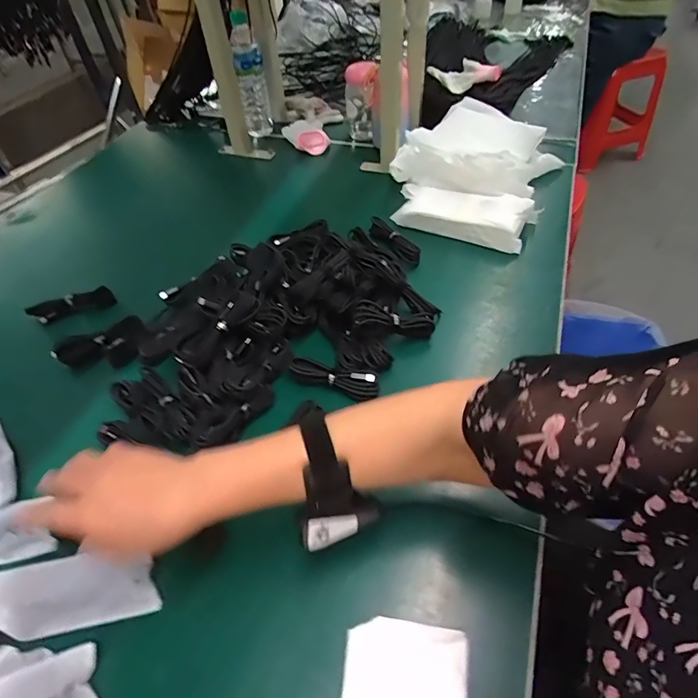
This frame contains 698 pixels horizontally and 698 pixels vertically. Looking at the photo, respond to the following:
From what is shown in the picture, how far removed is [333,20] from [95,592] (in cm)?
154.6

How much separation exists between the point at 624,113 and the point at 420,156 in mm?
1739

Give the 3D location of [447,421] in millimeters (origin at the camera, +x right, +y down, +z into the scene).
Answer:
(73, 54, 331)

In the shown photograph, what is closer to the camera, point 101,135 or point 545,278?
point 545,278

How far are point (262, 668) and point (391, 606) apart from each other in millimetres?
114

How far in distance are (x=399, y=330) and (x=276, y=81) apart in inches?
29.28

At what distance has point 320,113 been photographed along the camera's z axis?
1013 millimetres

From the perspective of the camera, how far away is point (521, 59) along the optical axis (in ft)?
3.996

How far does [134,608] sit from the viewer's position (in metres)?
0.392

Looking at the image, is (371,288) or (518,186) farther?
(518,186)

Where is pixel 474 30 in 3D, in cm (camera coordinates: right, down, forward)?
(34.0, -86.1, 120.6)

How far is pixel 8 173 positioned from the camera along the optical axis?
6.711 ft

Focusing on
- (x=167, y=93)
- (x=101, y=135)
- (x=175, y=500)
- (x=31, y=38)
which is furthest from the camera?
(x=101, y=135)

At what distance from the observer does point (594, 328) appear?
1266mm

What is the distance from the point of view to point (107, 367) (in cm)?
58.3

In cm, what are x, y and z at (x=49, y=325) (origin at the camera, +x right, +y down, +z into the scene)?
(-43.2, -3.3, 64.2)

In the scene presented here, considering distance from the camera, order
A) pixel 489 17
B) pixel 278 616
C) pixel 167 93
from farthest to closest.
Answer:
pixel 489 17
pixel 167 93
pixel 278 616

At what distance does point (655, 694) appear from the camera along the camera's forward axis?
0.710 feet

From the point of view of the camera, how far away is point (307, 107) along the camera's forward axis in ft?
3.292

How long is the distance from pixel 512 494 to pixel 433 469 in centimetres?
5.9

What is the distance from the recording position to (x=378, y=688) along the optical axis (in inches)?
13.17

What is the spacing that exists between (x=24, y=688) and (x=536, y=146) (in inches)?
37.84

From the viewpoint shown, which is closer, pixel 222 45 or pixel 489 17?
pixel 222 45
